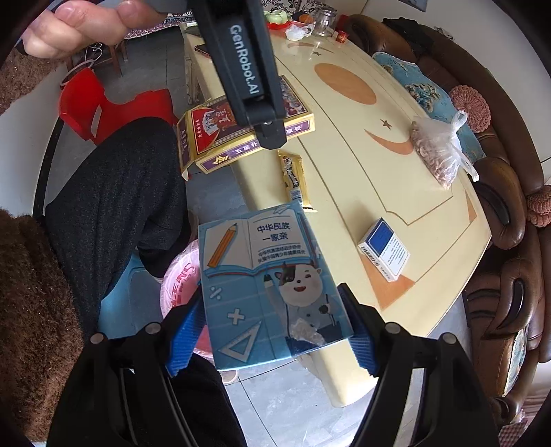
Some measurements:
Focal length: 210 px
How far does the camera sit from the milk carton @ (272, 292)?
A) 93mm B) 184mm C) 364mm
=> A
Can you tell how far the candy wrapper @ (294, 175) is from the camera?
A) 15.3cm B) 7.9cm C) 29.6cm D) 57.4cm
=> C
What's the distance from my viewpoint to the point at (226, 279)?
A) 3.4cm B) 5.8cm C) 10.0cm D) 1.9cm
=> C
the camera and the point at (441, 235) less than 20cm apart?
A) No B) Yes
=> A
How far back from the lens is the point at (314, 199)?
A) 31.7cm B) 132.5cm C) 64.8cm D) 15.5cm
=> A
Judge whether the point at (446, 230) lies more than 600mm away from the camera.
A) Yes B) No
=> B
